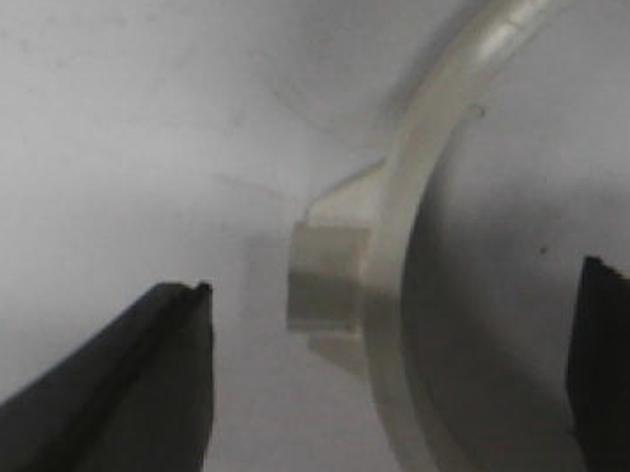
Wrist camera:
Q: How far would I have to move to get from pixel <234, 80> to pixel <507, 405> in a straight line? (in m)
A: 0.074 meters.
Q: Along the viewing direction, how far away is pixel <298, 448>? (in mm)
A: 161 millimeters.
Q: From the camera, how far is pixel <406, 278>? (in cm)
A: 15.1 centimeters.
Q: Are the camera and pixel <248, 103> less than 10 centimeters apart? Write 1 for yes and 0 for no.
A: 0
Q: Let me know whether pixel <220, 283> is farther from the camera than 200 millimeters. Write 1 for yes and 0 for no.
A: 0
